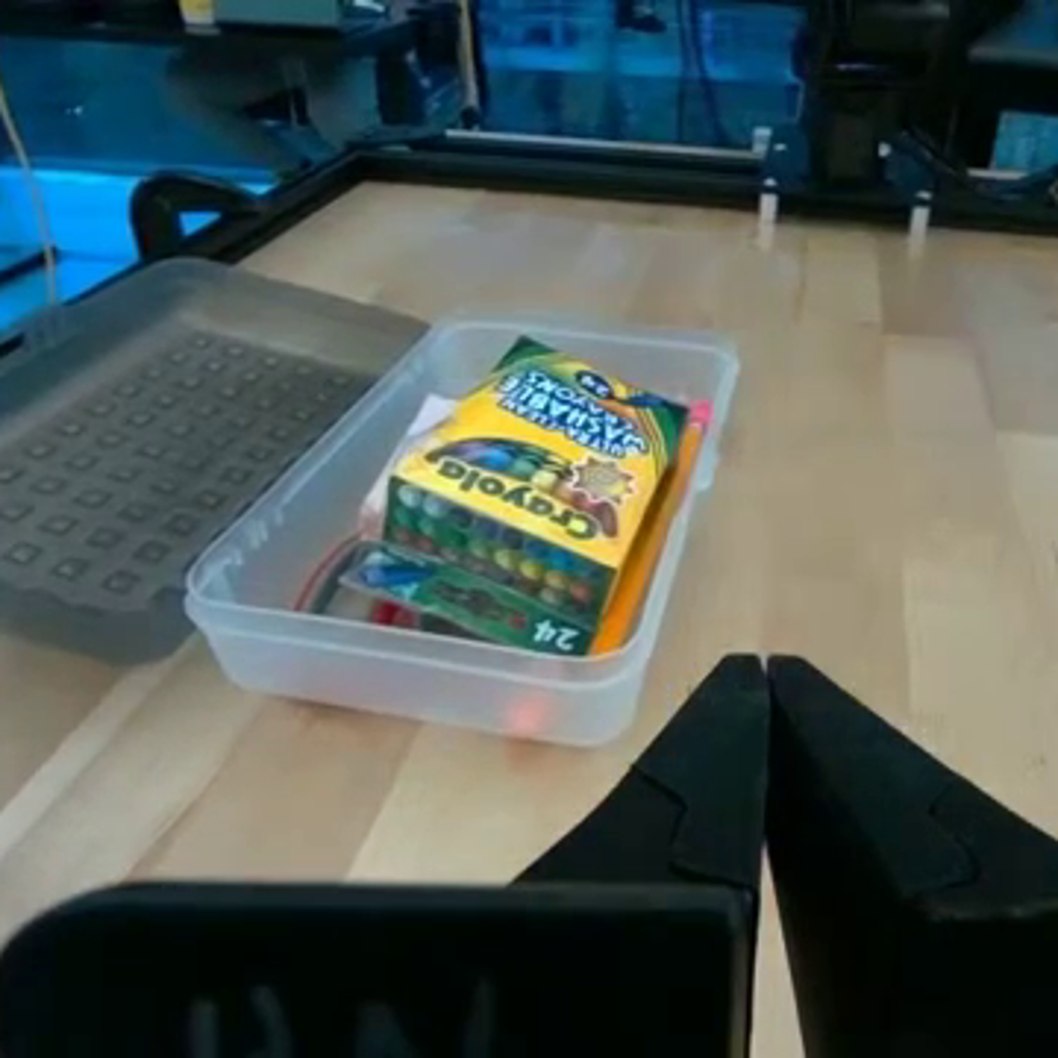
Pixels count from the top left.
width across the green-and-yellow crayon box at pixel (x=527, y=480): 7.4 cm.
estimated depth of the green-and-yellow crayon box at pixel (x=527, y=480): 29.0 cm.
